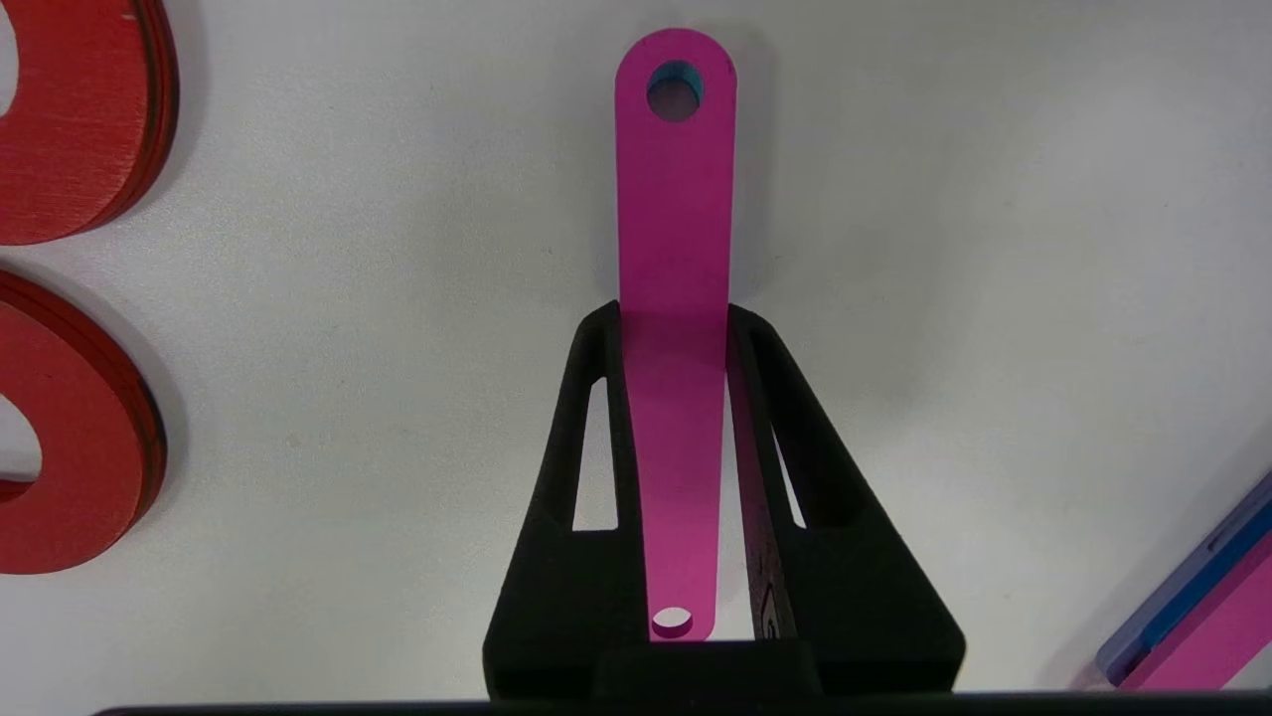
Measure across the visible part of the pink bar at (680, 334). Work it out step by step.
True size ≈ 1.8 cm
Edge pixels: (623, 334), (726, 334)
Size in the image = 726 - 623 = 103 px
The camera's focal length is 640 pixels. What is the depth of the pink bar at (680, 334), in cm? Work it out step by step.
Depth = focal length × true size / size in the image = 640 × 1.8 / 103 = 11.2 cm
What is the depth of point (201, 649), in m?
0.163
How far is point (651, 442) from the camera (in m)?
0.123
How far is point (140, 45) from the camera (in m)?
0.104
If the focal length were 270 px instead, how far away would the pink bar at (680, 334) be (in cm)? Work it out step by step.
Depth = focal length × true size / size in the image = 270 × 1.8 / 103 = 4.7 cm
